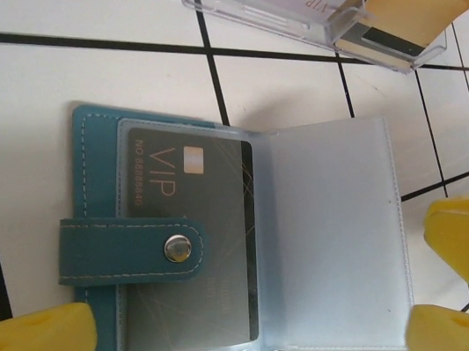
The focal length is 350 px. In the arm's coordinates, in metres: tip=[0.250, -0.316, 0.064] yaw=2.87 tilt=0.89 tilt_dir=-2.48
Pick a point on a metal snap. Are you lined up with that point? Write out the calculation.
Metal snap: at (178, 248)
Spot straight below the gripper: (180, 306)
Error right in the picture ≈ -0.007 m
Error up in the picture ≈ 0.020 m
Picture right, in the arm's axes = (cos(yaw), sin(yaw)) = (cos(2.87), sin(2.87)) = (-0.963, 0.268)
Picture up, in the arm's axes = (-sin(yaw), cos(yaw)) = (-0.268, -0.963)
Move = error right × picture right + error up × picture up = -0.007 × (-0.963, 0.268) + 0.020 × (-0.268, -0.963) = (0.001, -0.021) m
Target = tip + move = (0.250, -0.316) + (0.001, -0.021) = (0.251, -0.337) m
Distance to move = √(0.001² + (-0.021)²) = 0.021 m
Lined up (within 0.02 m)? 0.021 ≥ 0.02, so no
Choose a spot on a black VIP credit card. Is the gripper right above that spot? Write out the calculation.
Black VIP credit card: at (195, 178)
Spot straight below the gripper: (180, 306)
Error right in the picture ≈ 0.004 m
Error up in the picture ≈ 0.049 m
Picture right, in the arm's axes = (cos(yaw), sin(yaw)) = (cos(2.87), sin(2.87)) = (-0.963, 0.268)
Picture up, in the arm's axes = (-sin(yaw), cos(yaw)) = (-0.268, -0.963)
Move = error right × picture right + error up × picture up = 0.004 × (-0.963, 0.268) + 0.049 × (-0.268, -0.963) = (-0.017, -0.046) m
Target = tip + move = (0.250, -0.316) + (-0.017, -0.046) = (0.233, -0.362) m
Distance to move = √((-0.017)² + (-0.046)²) = 0.049 m
Lined up (within 0.02 m)? 0.049 ≥ 0.02, so no
